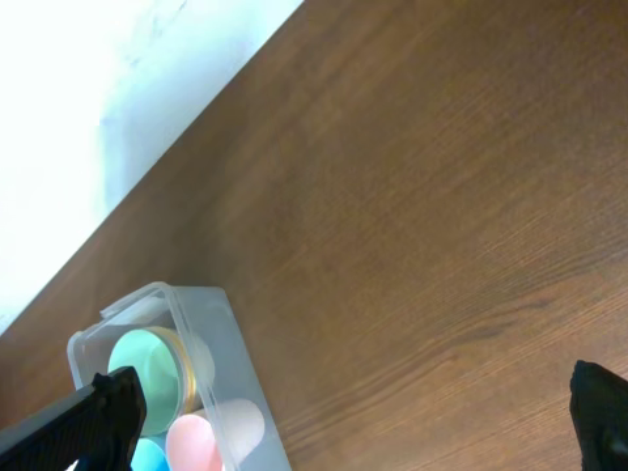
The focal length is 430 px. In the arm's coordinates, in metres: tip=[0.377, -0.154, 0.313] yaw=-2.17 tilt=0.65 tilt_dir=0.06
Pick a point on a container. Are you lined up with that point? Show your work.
Container: pixel (186, 309)
Spot straight below the gripper: (499, 297)
Offset right in the picture ≈ -0.307 m
Offset up in the picture ≈ -0.019 m
Picture right, in the arm's axes = (cos(yaw), sin(yaw)) = (cos(-2.17), sin(-2.17)) = (-0.564, -0.826)
Picture up, in the arm's axes = (-sin(yaw), cos(yaw)) = (0.826, -0.564)
Move = offset right × picture right + offset up × picture up = -0.307 × (-0.564, -0.826) + (-0.019) × (0.826, -0.564) = (0.157, 0.264) m
Target = tip + move = (0.377, -0.154) + (0.157, 0.264) = (0.534, 0.110) m
Length of the move = √(0.157² + 0.264²) = 0.307 m
Lined up (within 0.02 m)? 0.307 ≥ 0.02, so no
